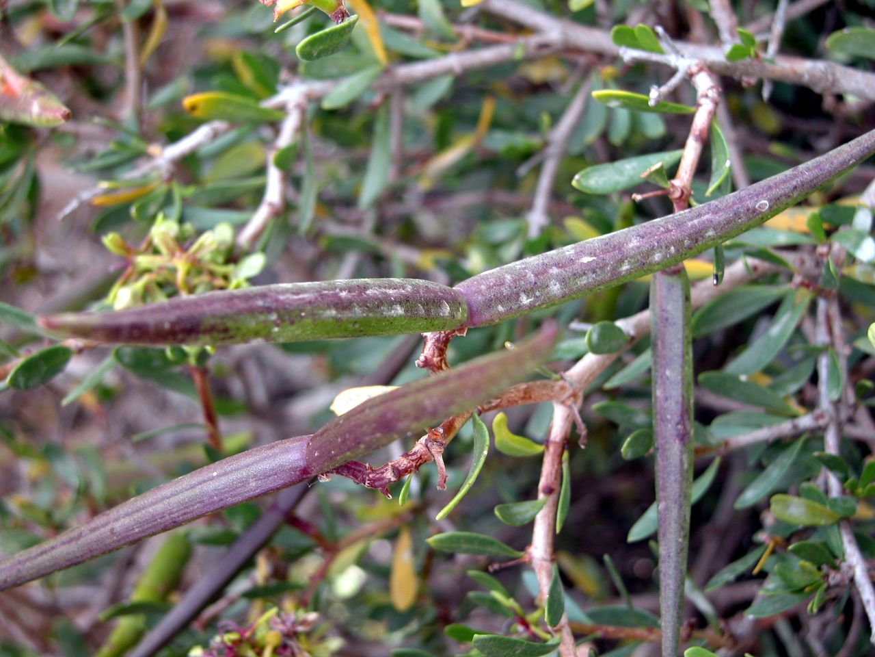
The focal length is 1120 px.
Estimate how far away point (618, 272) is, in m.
0.174
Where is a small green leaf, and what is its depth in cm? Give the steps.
Pixel: (621, 172)
Endpoints: (574, 187), (683, 152)
Apparent size = sqrt((683 - 574)^2 + (187 - 152)^2) = 114 px
Physical size ≈ 2.1 cm
Distance = focal length * physical size / apparent size = 1120 * 2.1 / 114 = 20.6 cm
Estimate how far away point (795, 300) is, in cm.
22.4
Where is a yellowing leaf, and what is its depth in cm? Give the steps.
Pixel: (402, 573)
Endpoints: (402, 612), (403, 526)
Apparent size = sqrt((403 - 402)^2 + (612 - 526)^2) = 86 px
Physical size ≈ 2.0 cm
Distance = focal length * physical size / apparent size = 1120 * 2.0 / 86 = 26.0 cm
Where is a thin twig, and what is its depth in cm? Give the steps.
Pixel: (554, 159)
Endpoints: (530, 237), (587, 76)
Apparent size = sqrt((587 - 530)^2 + (237 - 76)^2) = 171 px
Physical size ≈ 4.2 cm
Distance = focal length * physical size / apparent size = 1120 * 4.2 / 171 = 27.5 cm
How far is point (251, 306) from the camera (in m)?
0.151
